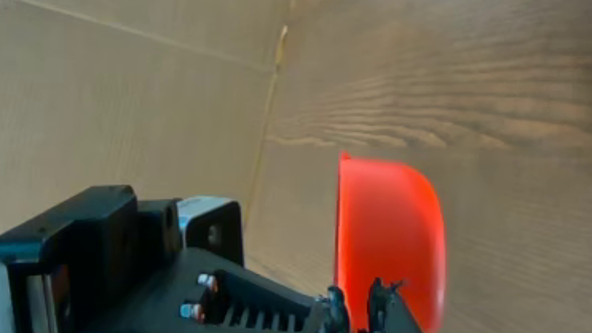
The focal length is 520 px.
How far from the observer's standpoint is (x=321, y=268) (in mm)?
606

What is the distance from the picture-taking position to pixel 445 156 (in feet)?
1.426

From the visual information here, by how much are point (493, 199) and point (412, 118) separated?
0.146 metres

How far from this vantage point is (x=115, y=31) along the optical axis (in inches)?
32.60

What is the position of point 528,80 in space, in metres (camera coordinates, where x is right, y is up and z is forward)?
(0.171, 0.063, 0.362)

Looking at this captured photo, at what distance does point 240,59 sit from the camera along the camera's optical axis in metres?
0.901

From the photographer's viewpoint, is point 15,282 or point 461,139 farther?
point 461,139

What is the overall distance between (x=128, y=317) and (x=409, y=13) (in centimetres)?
48.1

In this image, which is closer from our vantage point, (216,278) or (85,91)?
(216,278)

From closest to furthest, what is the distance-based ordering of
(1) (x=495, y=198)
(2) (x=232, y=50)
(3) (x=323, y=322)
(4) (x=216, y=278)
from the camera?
(3) (x=323, y=322)
(4) (x=216, y=278)
(1) (x=495, y=198)
(2) (x=232, y=50)

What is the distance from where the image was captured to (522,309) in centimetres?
32.8

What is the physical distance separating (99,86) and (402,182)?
2.558ft

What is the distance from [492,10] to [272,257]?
18.53 inches

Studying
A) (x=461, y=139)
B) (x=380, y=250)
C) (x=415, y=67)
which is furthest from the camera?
(x=415, y=67)

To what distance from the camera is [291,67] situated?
860mm

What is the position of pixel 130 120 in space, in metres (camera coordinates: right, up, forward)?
(-0.258, 0.074, 0.842)

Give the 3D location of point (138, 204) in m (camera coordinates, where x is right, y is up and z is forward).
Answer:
(-0.050, -0.012, 0.173)

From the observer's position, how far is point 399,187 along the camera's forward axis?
0.126 meters

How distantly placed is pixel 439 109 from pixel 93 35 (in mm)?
585

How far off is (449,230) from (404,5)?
0.269 meters

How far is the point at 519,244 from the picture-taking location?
0.341m

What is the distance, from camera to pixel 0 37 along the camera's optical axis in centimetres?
77.4

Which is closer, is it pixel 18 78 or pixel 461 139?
pixel 461 139
